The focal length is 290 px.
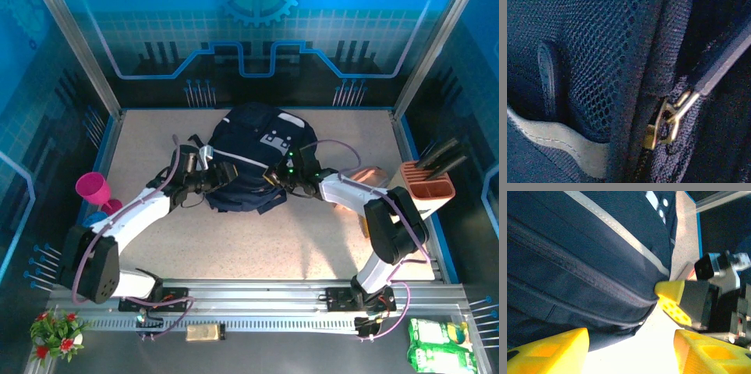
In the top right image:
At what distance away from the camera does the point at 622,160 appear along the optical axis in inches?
2.84

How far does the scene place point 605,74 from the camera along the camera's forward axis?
0.256ft

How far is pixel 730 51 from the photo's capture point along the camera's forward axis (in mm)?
71

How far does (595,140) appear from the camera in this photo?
0.079m

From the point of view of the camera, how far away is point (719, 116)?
8.4cm

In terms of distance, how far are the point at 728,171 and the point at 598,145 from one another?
0.037m

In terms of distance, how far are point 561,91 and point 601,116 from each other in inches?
0.82

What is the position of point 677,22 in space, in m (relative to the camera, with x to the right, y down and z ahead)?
(0.011, -0.016, 0.069)

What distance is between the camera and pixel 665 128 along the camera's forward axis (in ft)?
0.251

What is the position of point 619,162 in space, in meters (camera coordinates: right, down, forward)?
(-0.002, 0.018, 0.072)

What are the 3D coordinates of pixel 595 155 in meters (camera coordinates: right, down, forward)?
(-0.009, 0.017, 0.078)

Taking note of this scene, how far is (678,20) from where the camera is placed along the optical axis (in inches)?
2.72

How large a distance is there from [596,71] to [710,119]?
35mm

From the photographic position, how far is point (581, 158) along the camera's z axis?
8.2cm

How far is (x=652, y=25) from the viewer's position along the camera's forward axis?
6.8 cm

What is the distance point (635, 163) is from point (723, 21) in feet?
0.142
